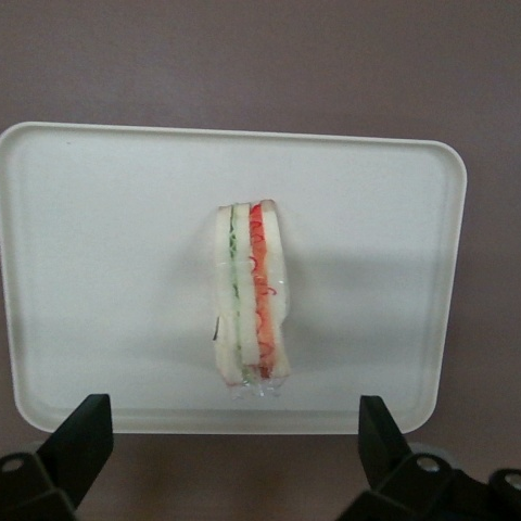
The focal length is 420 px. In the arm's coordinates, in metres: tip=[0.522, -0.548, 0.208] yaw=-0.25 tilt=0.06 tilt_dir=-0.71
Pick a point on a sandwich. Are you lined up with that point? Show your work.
Sandwich: pixel (251, 302)
Where the gripper would land: (241, 298)
Offset right in the picture ≈ 0.007 m
Offset up in the picture ≈ -0.002 m
Picture right, in the arm's axes = (cos(yaw), sin(yaw)) = (cos(-0.25), sin(-0.25)) = (0.969, -0.247)
Picture up, in the arm's axes = (-sin(yaw), cos(yaw)) = (0.247, 0.969)
Move = offset right * picture right + offset up * picture up = 0.007 * (0.969, -0.247) + (-0.002) * (0.247, 0.969) = (0.006, -0.004) m
Target = tip + move = (0.522, -0.548) + (0.006, -0.004) = (0.528, -0.552) m
Distance to move = sqrt(0.006^2 + (-0.004)^2) = 0.007 m
Lined up (within 0.02 m)? 0.007 < 0.02, so yes
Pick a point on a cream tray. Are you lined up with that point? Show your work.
Cream tray: pixel (83, 272)
Where the gripper would land: (241, 298)
Offset right in the picture ≈ -0.133 m
Offset up in the picture ≈ 0.011 m
Picture right, in the arm's axes = (cos(yaw), sin(yaw)) = (cos(-0.25), sin(-0.25)) = (0.969, -0.247)
Picture up, in the arm's axes = (-sin(yaw), cos(yaw)) = (0.247, 0.969)
Move = offset right * picture right + offset up * picture up = -0.133 * (0.969, -0.247) + 0.011 * (0.247, 0.969) = (-0.126, 0.044) m
Target = tip + move = (0.522, -0.548) + (-0.126, 0.044) = (0.396, -0.504) m
Distance to move = sqrt((-0.126)^2 + 0.044^2) = 0.133 m
Lined up (within 0.02 m)? 0.133 >= 0.02, so no
